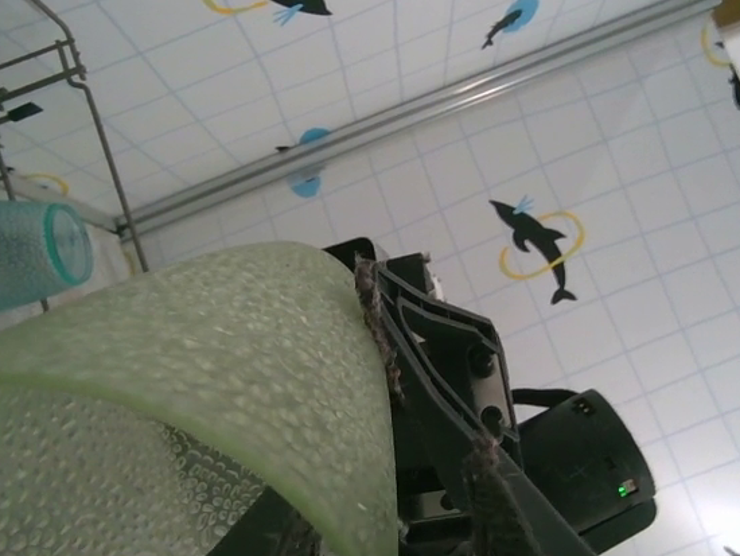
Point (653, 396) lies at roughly 73.0cm from the camera.
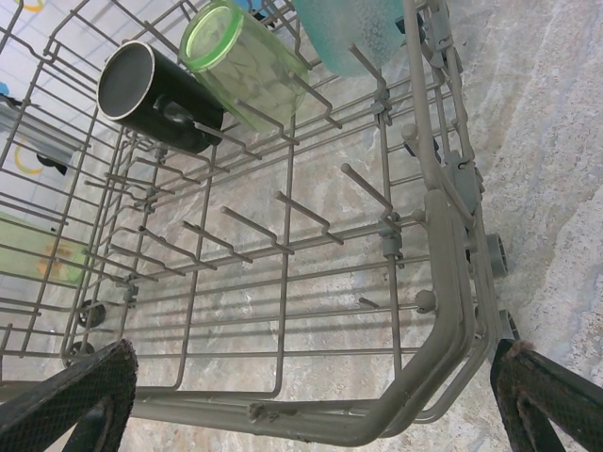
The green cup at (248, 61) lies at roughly 30.3cm from the camera.
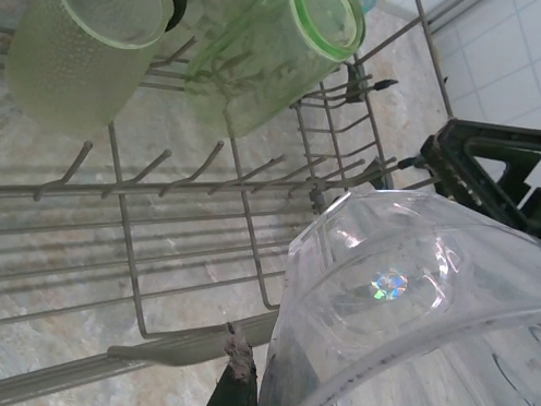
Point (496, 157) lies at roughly 22.1cm from the camera.
